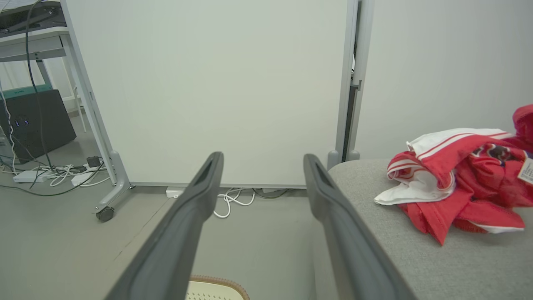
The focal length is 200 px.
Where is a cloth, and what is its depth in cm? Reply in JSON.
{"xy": [461, 190], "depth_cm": 25.4}
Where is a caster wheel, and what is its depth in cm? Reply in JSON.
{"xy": [104, 215], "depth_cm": 83.3}
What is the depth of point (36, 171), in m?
1.218
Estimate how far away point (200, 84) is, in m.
0.741
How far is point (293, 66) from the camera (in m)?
0.682
